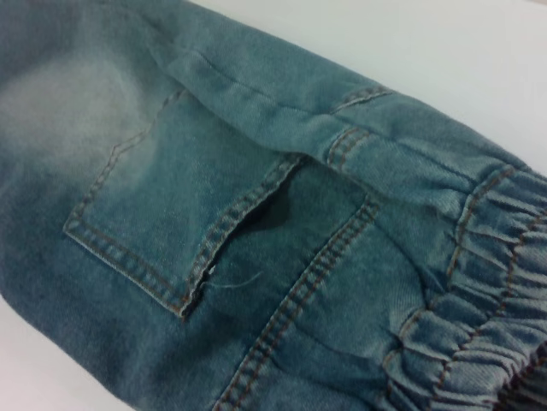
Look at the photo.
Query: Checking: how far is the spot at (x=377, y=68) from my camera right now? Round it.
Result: Looks like 31 cm.
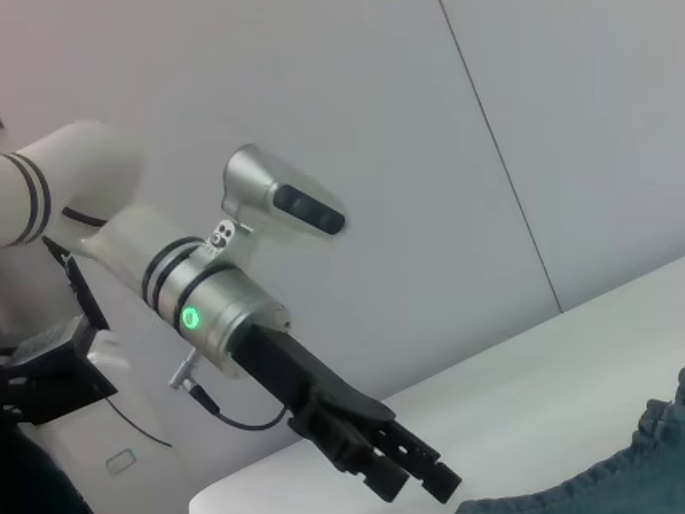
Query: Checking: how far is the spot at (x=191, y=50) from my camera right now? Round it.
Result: Looks like 87 cm.
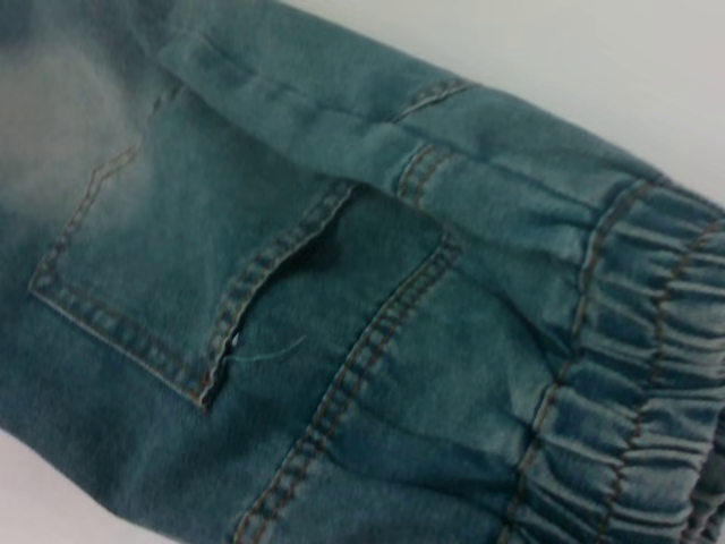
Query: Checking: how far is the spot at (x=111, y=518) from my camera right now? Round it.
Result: Looks like 23 cm.
